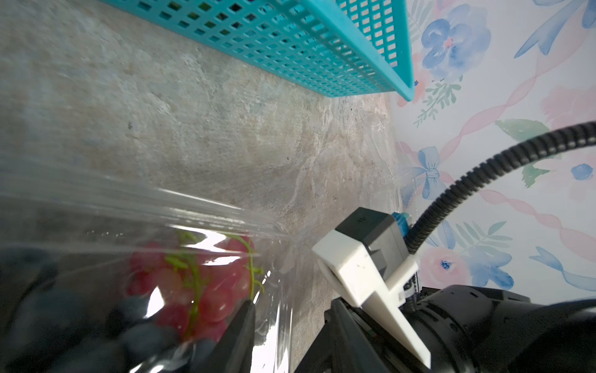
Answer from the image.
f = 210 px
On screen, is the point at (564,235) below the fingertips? no
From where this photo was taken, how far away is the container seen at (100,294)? approx. 108mm
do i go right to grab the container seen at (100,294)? no
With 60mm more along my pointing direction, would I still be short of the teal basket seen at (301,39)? yes
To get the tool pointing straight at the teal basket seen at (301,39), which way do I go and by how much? right by 5mm / up by 110mm
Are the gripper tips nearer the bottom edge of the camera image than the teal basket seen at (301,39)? yes
